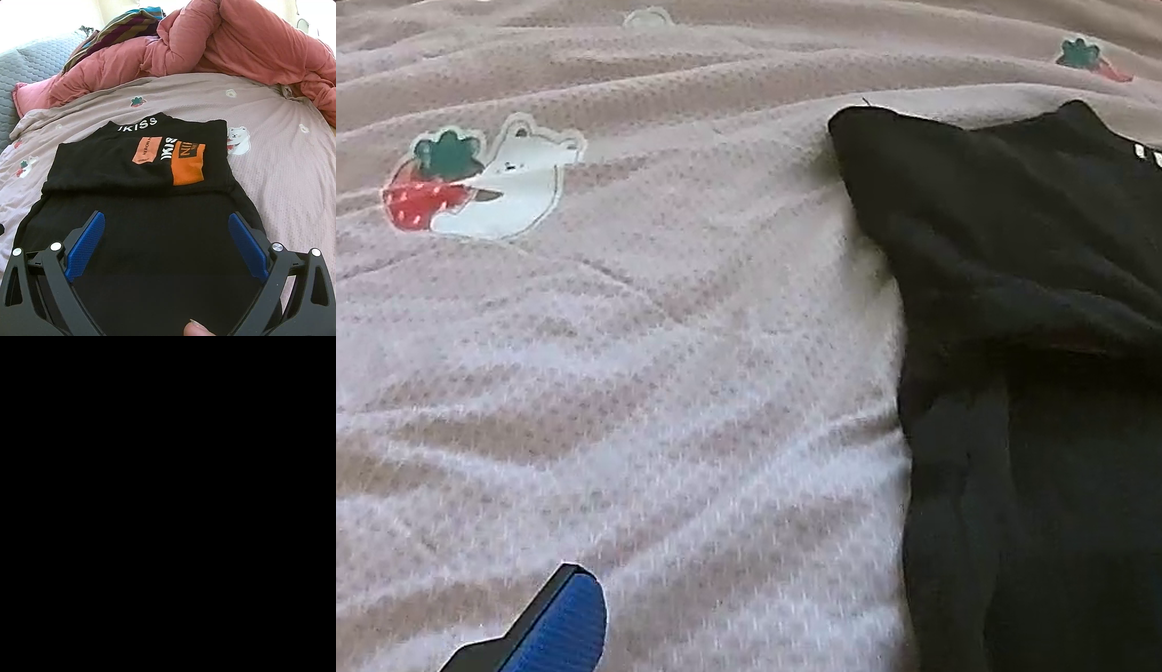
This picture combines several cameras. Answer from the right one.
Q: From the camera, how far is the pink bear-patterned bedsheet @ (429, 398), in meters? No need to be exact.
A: 0.20 m
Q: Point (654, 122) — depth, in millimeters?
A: 331 mm
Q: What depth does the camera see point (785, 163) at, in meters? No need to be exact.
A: 0.32 m
